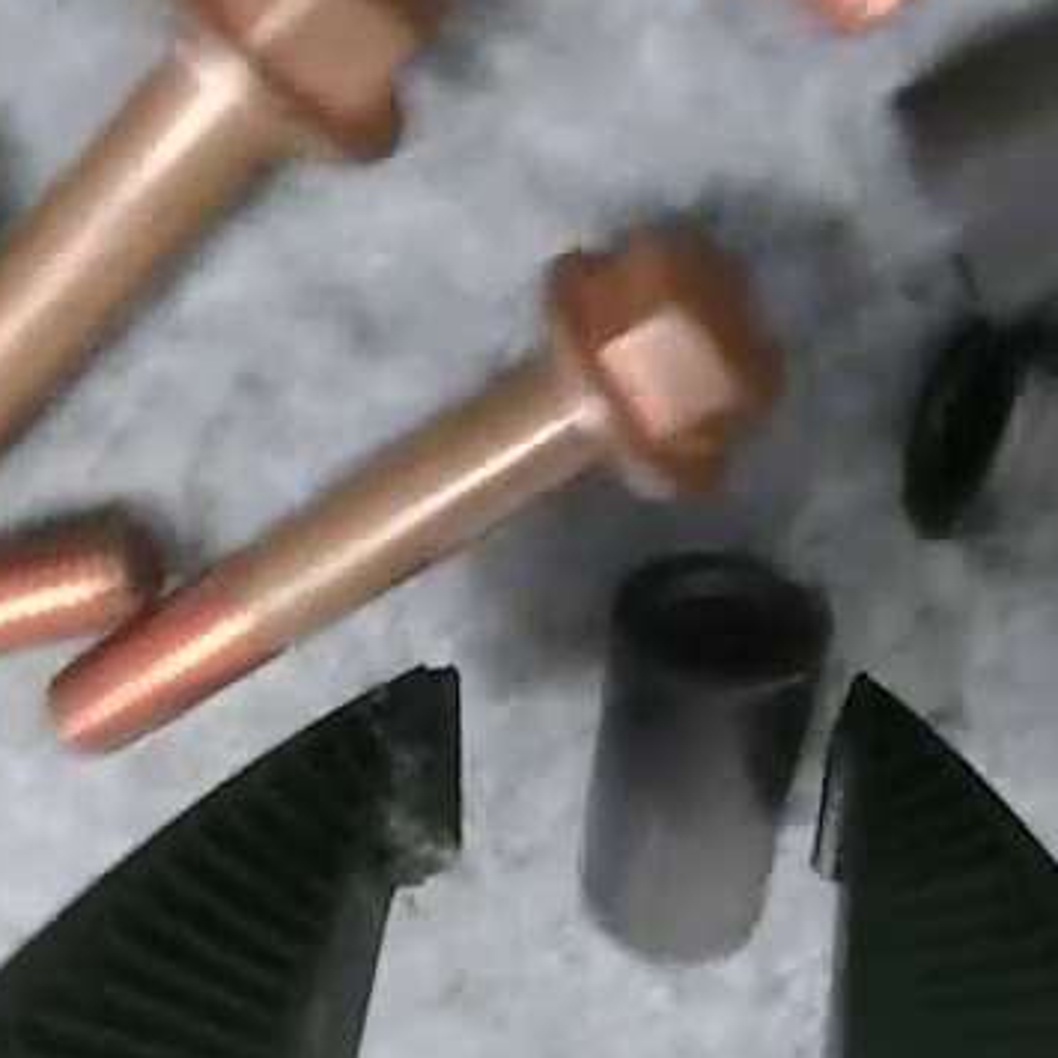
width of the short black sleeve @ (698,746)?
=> 1.8 centimetres
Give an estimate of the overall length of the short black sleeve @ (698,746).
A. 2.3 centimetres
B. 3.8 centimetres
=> B
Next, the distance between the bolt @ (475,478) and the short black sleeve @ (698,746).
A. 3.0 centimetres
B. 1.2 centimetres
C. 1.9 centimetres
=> A
